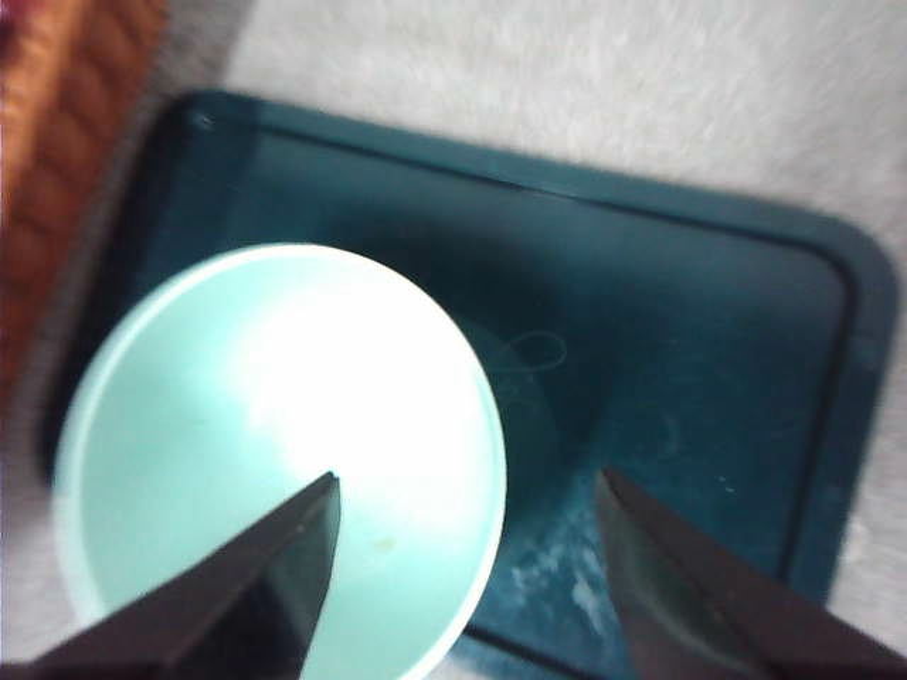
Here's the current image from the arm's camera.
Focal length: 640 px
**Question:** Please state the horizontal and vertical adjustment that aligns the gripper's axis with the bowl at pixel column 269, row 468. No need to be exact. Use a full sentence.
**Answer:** The sideways and vertical offset from the gripper's axis to the bowl at pixel column 269, row 468 is 7 cm to the left and 5 cm down.

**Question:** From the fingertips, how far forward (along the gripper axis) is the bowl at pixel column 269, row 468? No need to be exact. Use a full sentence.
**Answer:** The forward distance from the fingertips along the approach axis to the bowl at pixel column 269, row 468 is 8 cm.

